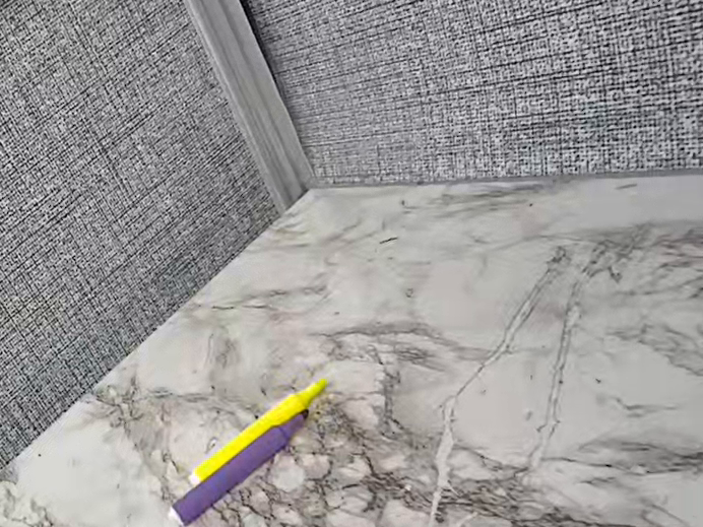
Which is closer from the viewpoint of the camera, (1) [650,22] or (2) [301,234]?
(1) [650,22]

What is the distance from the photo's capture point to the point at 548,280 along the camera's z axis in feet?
1.82

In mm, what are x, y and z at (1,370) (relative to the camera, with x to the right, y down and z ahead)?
(-361, 102, 653)

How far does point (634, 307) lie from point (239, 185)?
48.3cm

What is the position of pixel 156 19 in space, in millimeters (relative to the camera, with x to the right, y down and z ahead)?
(-217, -261, 774)

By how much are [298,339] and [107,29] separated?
1.289 ft

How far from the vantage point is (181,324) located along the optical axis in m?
0.70

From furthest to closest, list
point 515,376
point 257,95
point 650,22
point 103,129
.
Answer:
1. point 257,95
2. point 103,129
3. point 650,22
4. point 515,376

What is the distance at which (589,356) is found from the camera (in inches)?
18.91

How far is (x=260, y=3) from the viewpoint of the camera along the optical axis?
2.707ft

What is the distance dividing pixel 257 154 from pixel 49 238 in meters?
0.29

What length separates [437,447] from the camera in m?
0.45

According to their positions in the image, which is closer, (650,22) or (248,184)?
(650,22)

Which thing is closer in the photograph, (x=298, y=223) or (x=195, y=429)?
(x=195, y=429)

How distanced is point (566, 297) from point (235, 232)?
1.430 ft

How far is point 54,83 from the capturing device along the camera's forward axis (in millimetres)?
687

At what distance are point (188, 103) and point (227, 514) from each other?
19.72 inches

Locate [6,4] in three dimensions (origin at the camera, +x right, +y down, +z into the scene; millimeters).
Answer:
(-340, -253, 644)

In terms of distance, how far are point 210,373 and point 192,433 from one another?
7.5cm

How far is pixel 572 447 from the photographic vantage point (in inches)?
16.80

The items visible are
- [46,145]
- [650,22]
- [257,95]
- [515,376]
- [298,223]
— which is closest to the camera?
[515,376]

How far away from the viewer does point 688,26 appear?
0.61 metres

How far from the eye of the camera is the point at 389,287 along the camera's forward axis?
0.62 m
